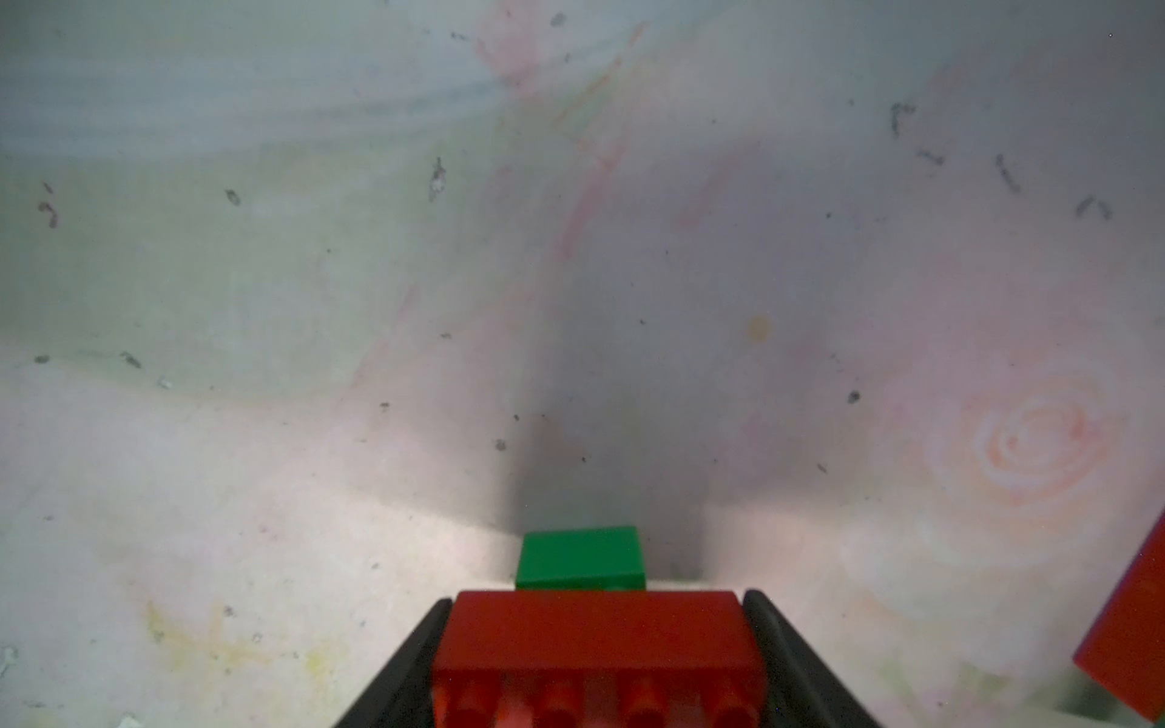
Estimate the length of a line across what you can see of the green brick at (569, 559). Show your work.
Real size ≈ 3.2 cm
Opposite edges: (519, 560), (642, 558)
Size in pixels = √((642 − 519)² + (560 − 558)²) = 123 px
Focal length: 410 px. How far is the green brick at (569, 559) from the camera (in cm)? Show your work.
Distance from the camera = focal length × real size / size in pixels = 410 × 3.2 / 123 = 10.7 cm
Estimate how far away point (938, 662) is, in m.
0.130
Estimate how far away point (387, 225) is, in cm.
9.8
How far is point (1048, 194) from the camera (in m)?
0.100
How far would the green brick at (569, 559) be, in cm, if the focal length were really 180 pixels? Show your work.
Distance from the camera = focal length × real size / size in pixels = 180 × 3.2 / 123 = 4.7 cm
